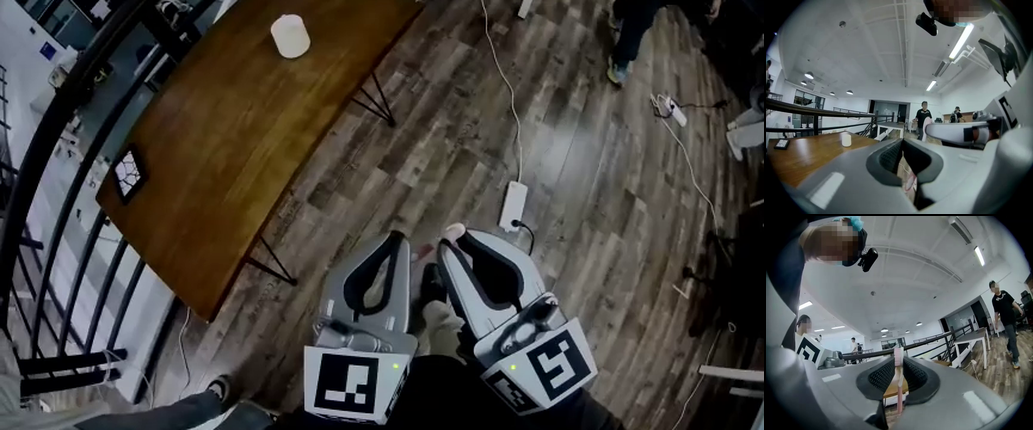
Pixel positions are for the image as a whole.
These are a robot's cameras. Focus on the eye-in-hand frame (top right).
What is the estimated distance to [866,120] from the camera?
359.0 centimetres

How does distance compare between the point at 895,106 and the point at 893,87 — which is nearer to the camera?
the point at 893,87

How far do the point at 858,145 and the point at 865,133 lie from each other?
342.5cm

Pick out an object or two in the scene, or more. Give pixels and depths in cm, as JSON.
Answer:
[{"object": "cup", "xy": [846, 140], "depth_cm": 43.5}]

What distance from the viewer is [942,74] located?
205.9 centimetres

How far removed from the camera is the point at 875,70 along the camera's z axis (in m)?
3.315

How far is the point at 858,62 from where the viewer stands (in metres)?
2.541

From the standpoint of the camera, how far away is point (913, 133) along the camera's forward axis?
3653 mm

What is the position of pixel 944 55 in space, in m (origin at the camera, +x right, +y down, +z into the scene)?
(1.666, -2.008, 1.716)

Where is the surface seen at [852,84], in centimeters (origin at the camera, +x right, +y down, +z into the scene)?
(-438.4, -207.1, 469.1)

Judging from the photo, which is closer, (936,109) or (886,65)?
(886,65)

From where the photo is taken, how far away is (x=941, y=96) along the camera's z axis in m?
4.643

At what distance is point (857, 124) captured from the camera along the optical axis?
1.104m

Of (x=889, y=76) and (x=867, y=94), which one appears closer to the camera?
(x=889, y=76)

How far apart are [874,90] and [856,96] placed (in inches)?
75.21

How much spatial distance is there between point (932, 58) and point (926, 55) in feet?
1.001

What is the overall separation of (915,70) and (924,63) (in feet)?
2.044

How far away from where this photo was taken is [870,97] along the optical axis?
4.966 m
